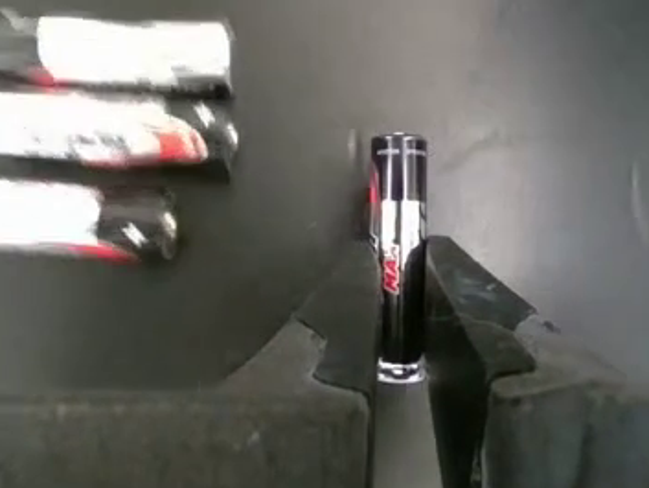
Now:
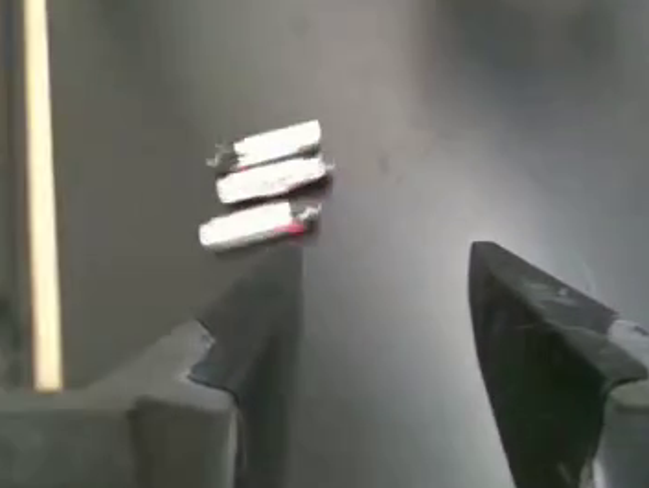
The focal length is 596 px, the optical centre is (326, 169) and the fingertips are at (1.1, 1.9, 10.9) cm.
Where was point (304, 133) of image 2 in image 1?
[191, 46]
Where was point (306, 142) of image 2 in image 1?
[194, 69]
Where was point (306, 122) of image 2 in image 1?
[198, 23]
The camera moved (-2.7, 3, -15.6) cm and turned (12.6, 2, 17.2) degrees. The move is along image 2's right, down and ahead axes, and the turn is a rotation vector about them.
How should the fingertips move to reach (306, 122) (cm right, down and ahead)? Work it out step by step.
In image 1: (198, 23)
Lens distortion: small
With the camera's turn undone = (198, 23) rotated by (-12.6, -2, -17.2) degrees = (162, 201)
Parallax in x = 162 − 306 = -144 px
Pixels from centre = 162 − 326 = -164 px
Depth = (focal length × move right − pixels from centre × move ahead) ÷ parallax = (596 × (-2.7) − (-164) × (-15.6)) ÷ (-144) = (-1609.2 − 2558.4) ÷ (-144) = -4167.6 ÷ (-144) = 28.9 cm
Right of the camera = (x − centre x) × depth ÷ focal length = (306 − 326) × 28.9 ÷ 596 = -1.0 cm
Down from the camera = (y − centre y) × depth ÷ focal length = (122 − 169) × 28.9 ÷ 596 = -2.3 cm
From the fingertips = (right, down, depth) − fingertips = (-1.0, -2.3, 28.9) − (1.1, 1.9, 10.9) = (-2.1, -4.2, 18.0) cm
Between the fingers? no
